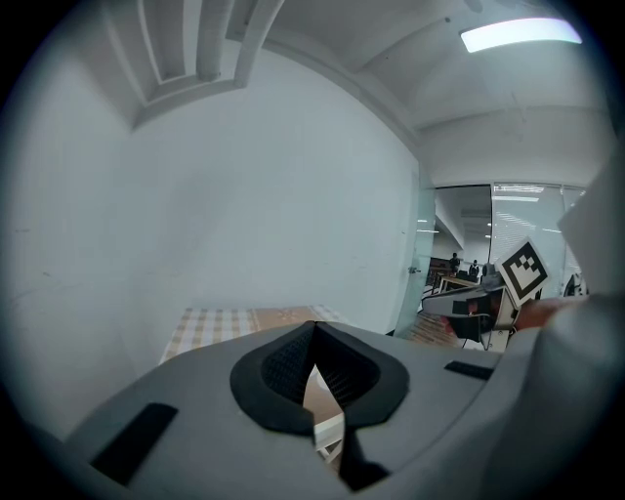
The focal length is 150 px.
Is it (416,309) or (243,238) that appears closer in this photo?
(243,238)

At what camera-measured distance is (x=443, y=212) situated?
2.634 meters

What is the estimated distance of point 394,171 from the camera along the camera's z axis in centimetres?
134.7

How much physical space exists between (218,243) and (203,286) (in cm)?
22.9

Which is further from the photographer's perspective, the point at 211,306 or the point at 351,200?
the point at 351,200

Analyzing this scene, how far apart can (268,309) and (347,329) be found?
0.722 meters

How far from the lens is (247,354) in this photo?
0.208 feet

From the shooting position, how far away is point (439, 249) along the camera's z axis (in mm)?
4028

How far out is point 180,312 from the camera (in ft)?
1.814

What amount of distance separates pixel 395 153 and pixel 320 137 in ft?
3.366

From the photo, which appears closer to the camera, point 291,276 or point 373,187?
point 291,276

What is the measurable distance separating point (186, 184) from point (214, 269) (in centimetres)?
43.7

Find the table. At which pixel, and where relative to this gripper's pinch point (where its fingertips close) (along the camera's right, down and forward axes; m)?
(211,319), offset (-0.429, 0.243, 0.399)

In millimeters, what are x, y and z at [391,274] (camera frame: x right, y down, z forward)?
(854, 287, 1493)

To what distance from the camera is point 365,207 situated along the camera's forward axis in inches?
45.48

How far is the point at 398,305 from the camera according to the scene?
63.81 inches

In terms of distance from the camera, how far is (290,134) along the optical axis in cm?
76.6

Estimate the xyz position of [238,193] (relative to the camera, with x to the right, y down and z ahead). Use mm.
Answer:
(-375, -278, 678)
